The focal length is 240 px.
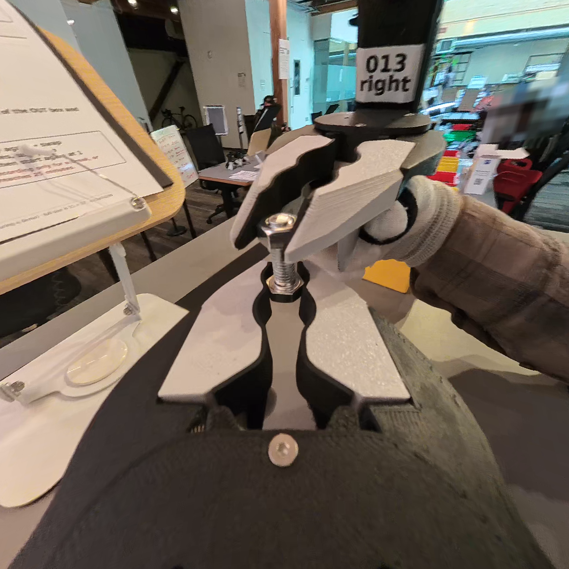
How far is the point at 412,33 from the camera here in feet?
0.432

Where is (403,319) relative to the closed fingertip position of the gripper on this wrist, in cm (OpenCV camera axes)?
(16.3, 5.9, 18.6)

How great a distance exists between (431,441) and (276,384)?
228 millimetres

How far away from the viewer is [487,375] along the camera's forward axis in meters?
0.262

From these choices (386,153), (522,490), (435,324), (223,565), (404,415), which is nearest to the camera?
(223,565)

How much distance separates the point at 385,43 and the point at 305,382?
0.191 meters

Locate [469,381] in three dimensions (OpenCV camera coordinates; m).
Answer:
(0.200, 0.104, 0.257)

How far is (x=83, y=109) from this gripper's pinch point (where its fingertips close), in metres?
0.280

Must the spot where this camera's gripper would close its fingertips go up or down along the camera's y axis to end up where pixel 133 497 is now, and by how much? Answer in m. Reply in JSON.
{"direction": "down", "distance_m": 0.049}

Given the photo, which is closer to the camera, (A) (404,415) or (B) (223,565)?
(B) (223,565)

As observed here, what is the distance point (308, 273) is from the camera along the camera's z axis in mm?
114

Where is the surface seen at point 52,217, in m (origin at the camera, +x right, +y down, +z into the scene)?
(-0.188, -0.054, 0.193)

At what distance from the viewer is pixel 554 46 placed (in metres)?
4.482

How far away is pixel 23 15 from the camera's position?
0.238 meters

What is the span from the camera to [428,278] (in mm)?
231

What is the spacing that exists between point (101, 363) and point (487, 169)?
2064mm

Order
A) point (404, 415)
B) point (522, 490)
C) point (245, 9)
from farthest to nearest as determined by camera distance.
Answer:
point (245, 9) → point (522, 490) → point (404, 415)

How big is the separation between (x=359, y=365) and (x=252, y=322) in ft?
0.126

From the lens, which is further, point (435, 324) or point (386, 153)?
point (435, 324)

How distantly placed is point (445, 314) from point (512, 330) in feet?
0.393

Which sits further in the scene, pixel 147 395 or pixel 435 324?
pixel 435 324

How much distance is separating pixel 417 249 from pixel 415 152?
0.111m

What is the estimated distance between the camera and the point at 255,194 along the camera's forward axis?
0.312 ft

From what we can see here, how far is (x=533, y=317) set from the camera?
7.91 inches

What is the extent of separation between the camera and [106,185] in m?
0.227

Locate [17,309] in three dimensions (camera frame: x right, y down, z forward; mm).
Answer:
(-1365, 128, 1221)

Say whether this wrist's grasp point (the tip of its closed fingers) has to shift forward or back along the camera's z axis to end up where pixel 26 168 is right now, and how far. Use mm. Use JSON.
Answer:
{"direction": "forward", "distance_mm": 55}
